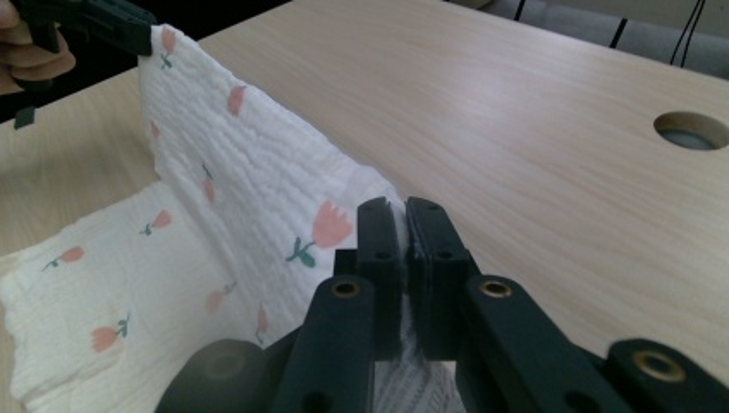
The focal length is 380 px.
Estimate the camera's range to point (375, 66).
(A) 25.3 centimeters
(B) 42.4 centimeters
Answer: B
Where along the depth axis is point (258, 198), counting from the camera?
(A) 25.6 centimeters
(B) 17.8 centimeters
Answer: B
Figure out the depth difference between point (573, 131) and the closer point (508, 222)
(A) 10.7 centimeters
(B) 5.2 centimeters
(C) 2.5 centimeters
(D) 1.2 centimeters
Answer: B
What distance is point (666, 250) from the camera at?
(A) 22.8 centimeters
(B) 39.7 centimeters
Answer: A
how far apart point (654, 21) and point (33, 276)
(A) 362.0 centimeters
(B) 794.7 centimeters
(C) 1744.6 centimeters
(D) 164.9 centimeters
Answer: D
Let me check the distance from point (573, 131) to point (375, 66).
(A) 6.3 centimeters
(B) 40.9 centimeters
(C) 11.8 centimeters
(D) 22.0 centimeters
Answer: D
How far off is point (666, 250) from point (508, 222)?
(A) 9.3 centimeters
(B) 2.3 centimeters
(C) 4.6 centimeters
(D) 18.6 centimeters
Answer: A
Distance of point (33, 276) from the lens?
(A) 51.0 centimeters
(B) 28.5 centimeters
(C) 16.0 centimeters
(D) 8.9 centimeters
Answer: B
